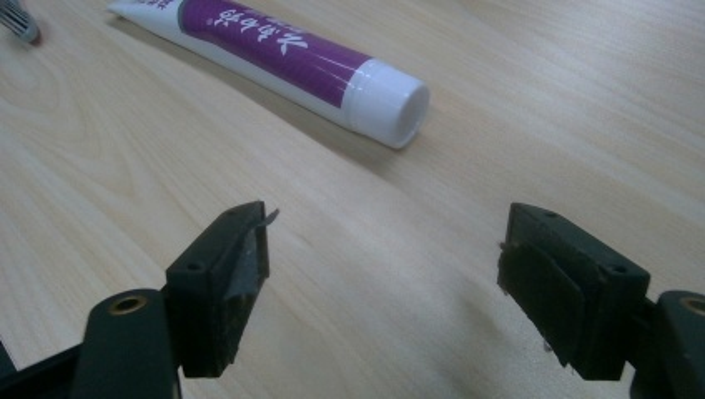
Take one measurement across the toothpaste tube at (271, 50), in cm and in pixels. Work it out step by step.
Real span ~ 2.8 cm
Opposite edges: (256, 81), (285, 23)
Span in pixels = sqrt((285 - 256)**2 + (81 - 23)**2) = 65 px
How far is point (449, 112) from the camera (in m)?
0.162
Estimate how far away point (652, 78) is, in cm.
16.3
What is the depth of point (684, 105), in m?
0.154
